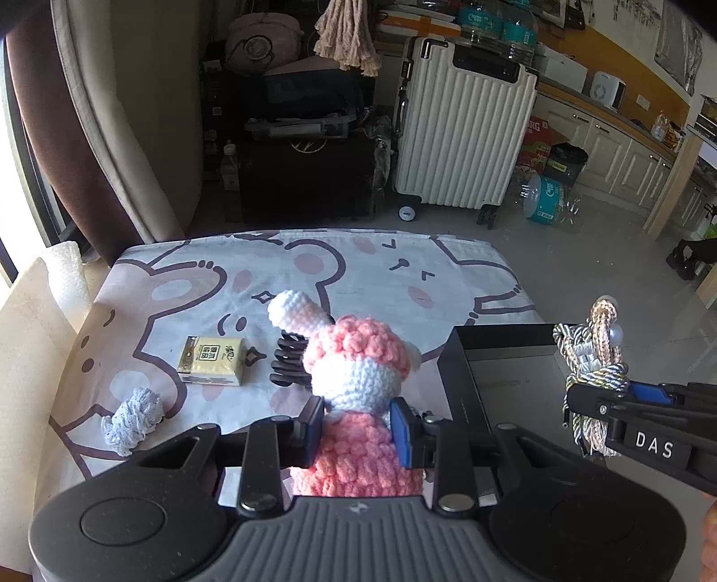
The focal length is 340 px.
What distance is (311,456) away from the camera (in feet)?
0.354

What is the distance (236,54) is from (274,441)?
90.2cm

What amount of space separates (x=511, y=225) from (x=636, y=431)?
107.7cm

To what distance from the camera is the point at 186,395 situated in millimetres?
342

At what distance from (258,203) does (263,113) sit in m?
0.259

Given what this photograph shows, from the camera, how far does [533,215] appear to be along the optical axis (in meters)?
1.026

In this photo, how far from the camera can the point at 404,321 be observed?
1.468 feet

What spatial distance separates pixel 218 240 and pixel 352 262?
0.232 metres

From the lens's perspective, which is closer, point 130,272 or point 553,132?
point 130,272

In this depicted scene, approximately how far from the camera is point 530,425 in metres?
0.358

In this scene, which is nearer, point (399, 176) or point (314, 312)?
point (314, 312)

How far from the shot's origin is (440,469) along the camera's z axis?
72mm

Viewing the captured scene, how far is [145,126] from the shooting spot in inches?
15.16

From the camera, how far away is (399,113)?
0.796 meters

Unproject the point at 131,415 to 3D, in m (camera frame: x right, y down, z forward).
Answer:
(-0.234, 0.090, 0.279)

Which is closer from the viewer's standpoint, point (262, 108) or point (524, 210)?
point (262, 108)

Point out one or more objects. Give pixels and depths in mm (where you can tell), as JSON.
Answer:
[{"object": "tray", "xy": [502, 372], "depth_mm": 405}, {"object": "curtain", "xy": [90, 134]}, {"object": "white suitcase", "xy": [462, 126], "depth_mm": 734}, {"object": "tassel", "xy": [592, 358], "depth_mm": 166}, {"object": "bear-print cloth", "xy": [359, 273], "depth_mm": 503}, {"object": "yellow tissue pack", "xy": [211, 361], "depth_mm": 347}]

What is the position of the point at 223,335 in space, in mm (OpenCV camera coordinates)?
(-171, 10, 403)
